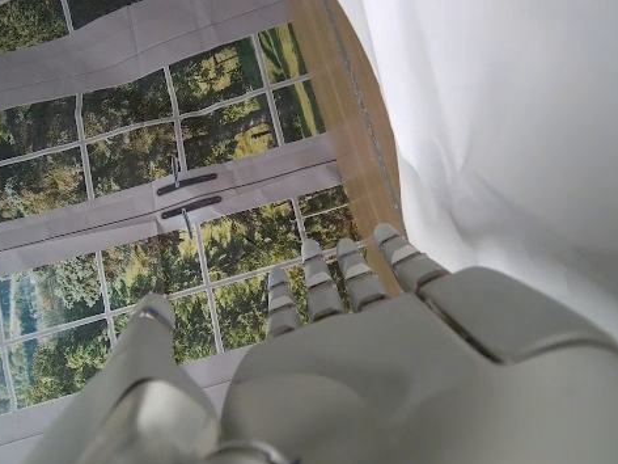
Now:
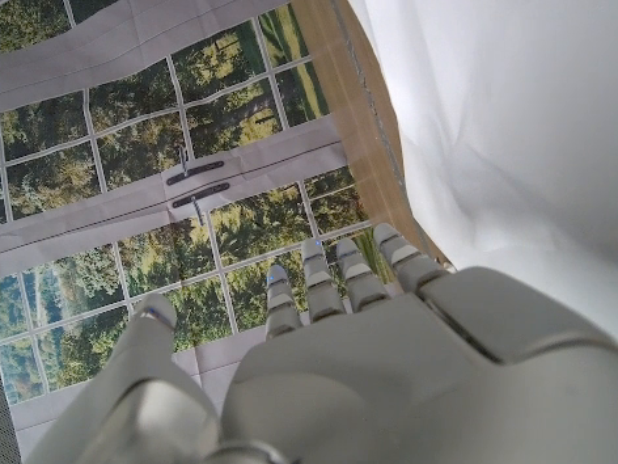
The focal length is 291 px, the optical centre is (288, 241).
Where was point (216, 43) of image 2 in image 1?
[215, 57]
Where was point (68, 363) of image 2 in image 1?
[40, 379]
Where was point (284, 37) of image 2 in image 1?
[283, 55]
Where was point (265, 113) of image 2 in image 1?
[261, 128]
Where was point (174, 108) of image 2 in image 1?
[169, 118]
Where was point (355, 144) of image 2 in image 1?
[350, 164]
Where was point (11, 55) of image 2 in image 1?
[4, 56]
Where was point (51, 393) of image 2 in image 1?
[19, 411]
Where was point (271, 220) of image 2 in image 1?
[263, 236]
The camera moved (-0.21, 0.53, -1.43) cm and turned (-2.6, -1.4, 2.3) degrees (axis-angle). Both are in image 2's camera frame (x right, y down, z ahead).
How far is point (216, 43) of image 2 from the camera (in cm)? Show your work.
In image 1: (215, 57)
Lens distortion: small, but non-square pixels can throw off triangulation
Depth by eye ≈ 62.1 cm
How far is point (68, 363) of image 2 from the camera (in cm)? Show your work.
In image 1: (40, 379)
Lens distortion: small, but non-square pixels can throw off triangulation
Depth by eye ≈ 58.4 cm
